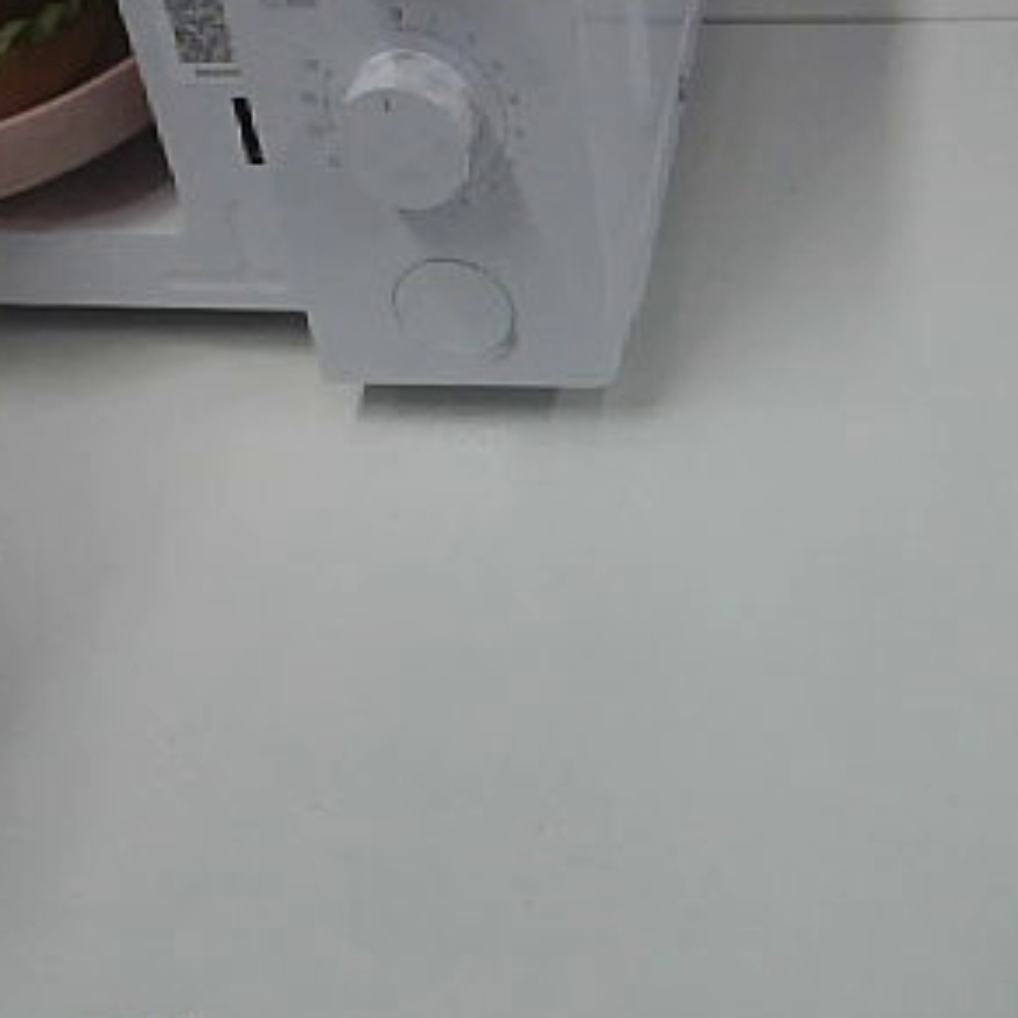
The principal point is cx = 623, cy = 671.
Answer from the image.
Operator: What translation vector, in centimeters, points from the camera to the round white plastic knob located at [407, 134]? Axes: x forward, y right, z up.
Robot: (44.2, -5.5, 13.5)
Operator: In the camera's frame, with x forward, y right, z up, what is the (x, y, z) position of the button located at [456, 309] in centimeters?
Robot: (50.1, -4.9, 10.3)
